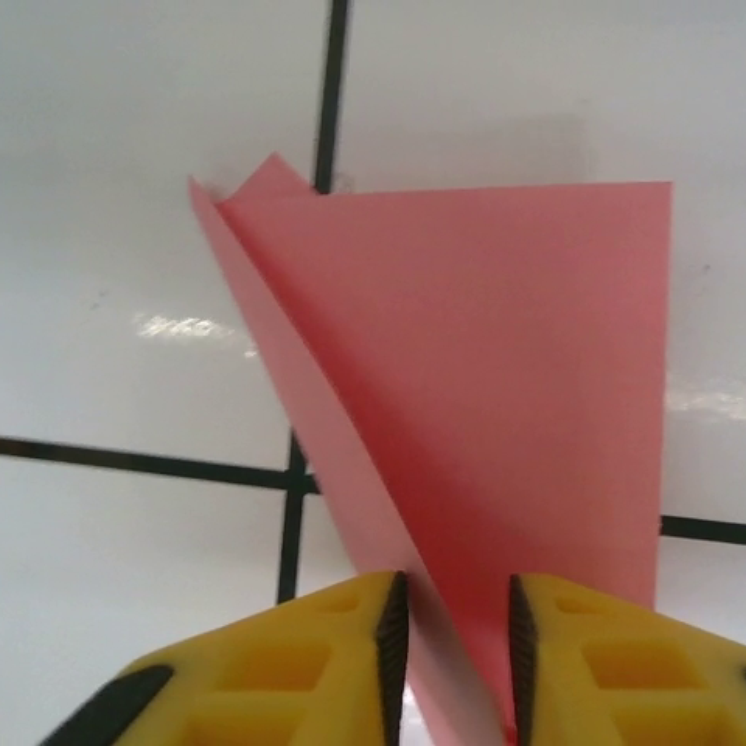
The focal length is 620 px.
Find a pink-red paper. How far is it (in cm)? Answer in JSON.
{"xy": [460, 342], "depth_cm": 11.2}
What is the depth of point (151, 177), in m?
0.12
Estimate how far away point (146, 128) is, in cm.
11.4
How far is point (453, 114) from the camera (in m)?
0.11
